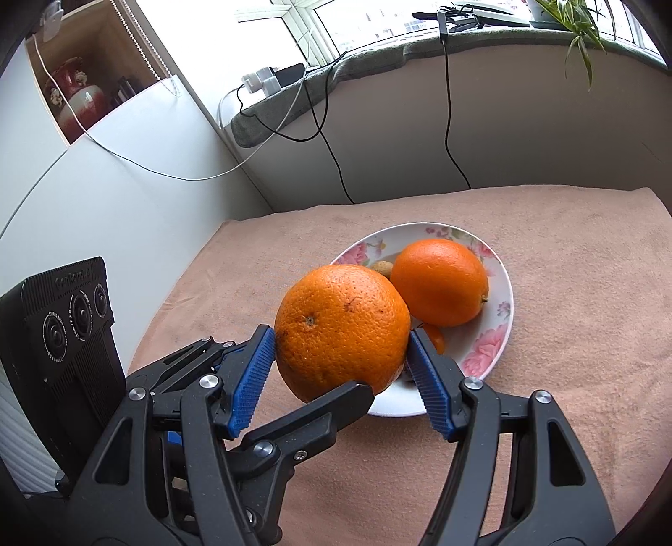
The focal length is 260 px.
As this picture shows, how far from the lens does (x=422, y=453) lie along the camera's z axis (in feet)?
0.444

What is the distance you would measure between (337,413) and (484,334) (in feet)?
0.413

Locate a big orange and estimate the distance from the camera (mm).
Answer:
(340,328), 102 mm

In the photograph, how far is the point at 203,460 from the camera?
4.2cm

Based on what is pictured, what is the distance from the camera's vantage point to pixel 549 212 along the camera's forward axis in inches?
8.24

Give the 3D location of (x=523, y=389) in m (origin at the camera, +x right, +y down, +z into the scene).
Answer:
(0.130, 0.088, 0.131)

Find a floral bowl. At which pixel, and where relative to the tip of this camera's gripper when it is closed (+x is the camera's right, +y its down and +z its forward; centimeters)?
(504, 303), offset (11.8, -0.9, 2.7)

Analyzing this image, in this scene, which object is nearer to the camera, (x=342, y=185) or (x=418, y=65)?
(x=418, y=65)

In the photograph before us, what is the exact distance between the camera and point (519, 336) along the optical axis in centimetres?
15.8

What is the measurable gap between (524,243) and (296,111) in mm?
432

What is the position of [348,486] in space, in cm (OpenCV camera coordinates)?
(0.8, 16.1, 13.6)

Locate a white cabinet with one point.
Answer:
(105, 189)

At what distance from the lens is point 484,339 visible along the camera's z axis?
15.4 cm

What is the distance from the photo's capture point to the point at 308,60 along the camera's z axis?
88.7 cm

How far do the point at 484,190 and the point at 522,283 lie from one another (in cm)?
14.5

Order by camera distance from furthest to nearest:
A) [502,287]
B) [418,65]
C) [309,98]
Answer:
[309,98] → [418,65] → [502,287]

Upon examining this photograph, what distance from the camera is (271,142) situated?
1.649 ft

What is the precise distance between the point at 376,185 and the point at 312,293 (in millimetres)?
425

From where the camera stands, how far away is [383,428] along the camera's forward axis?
0.161m

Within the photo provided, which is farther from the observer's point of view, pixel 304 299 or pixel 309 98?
pixel 309 98
